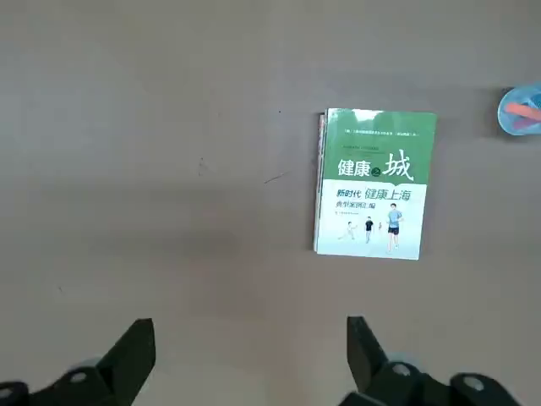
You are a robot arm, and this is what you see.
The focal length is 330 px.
will need to grip the book at (374, 154), how wide is it
Answer:
179 mm
What distance is the book at (374, 154) from the camera at?
Answer:
526 mm
